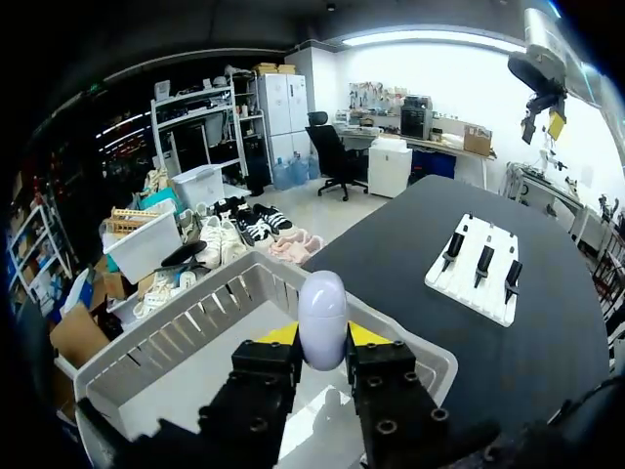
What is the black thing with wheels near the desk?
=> An office chair
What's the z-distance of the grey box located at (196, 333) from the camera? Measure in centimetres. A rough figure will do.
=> Roughly 20 cm
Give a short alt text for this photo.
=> Robot gripper holding a pale rounded object over a bin in a cluttered workshop
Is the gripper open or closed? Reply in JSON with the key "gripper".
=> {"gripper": "closed"}
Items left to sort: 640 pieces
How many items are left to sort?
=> There are 640 pieces left to sort.
